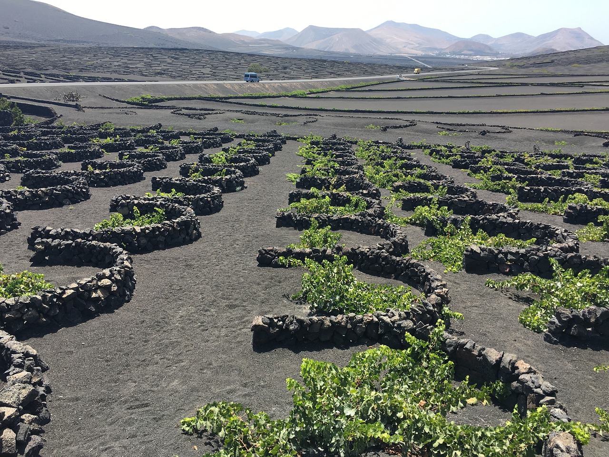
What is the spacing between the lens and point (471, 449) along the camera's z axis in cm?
698

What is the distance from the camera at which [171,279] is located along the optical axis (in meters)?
15.2

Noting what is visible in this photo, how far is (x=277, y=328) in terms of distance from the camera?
37.2ft

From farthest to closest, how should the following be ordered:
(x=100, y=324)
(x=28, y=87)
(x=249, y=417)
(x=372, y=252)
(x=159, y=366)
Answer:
(x=28, y=87)
(x=372, y=252)
(x=100, y=324)
(x=159, y=366)
(x=249, y=417)

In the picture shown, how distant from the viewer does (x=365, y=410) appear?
7.75m

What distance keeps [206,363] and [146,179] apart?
23880 millimetres

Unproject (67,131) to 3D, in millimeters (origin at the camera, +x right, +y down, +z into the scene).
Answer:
(-26938, -10997, 49344)

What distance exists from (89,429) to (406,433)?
5.97 metres

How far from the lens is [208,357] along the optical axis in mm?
10828

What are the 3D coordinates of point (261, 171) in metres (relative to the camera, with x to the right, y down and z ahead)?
(-3.48, -4.64, 35.12)

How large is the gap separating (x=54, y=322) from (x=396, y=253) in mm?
11728

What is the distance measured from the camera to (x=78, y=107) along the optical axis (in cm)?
6462

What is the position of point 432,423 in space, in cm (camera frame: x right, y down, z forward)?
(214, 328, 729)

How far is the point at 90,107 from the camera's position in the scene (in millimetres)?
68125

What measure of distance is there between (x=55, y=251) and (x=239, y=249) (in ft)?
22.7

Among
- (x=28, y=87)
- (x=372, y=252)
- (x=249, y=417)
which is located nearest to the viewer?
(x=249, y=417)

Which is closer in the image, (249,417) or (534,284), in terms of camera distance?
(249,417)

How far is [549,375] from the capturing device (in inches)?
392

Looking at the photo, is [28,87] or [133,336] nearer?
[133,336]

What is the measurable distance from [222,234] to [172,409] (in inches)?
458

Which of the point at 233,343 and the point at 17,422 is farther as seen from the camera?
the point at 233,343

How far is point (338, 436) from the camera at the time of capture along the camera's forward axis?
7098 mm

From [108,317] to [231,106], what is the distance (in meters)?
67.7
